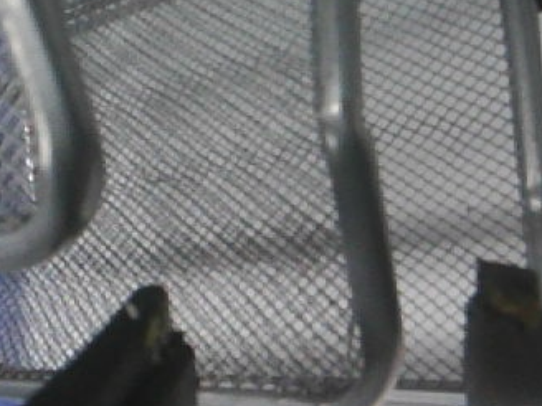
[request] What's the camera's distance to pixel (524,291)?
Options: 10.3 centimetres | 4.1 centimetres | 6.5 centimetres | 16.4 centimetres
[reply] 10.3 centimetres
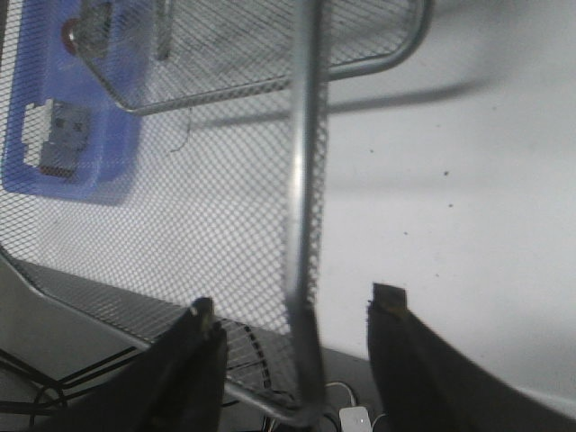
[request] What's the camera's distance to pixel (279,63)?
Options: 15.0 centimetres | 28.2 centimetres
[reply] 28.2 centimetres
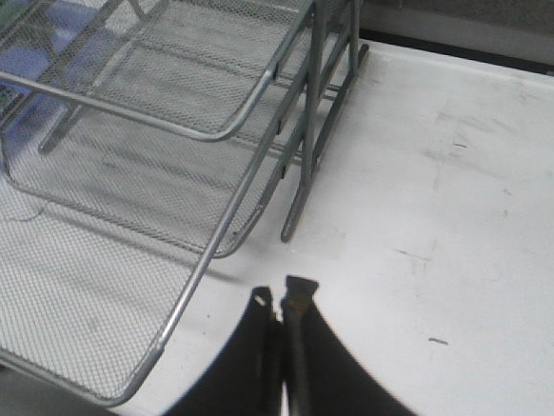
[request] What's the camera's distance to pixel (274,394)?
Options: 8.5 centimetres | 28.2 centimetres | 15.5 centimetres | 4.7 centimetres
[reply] 8.5 centimetres
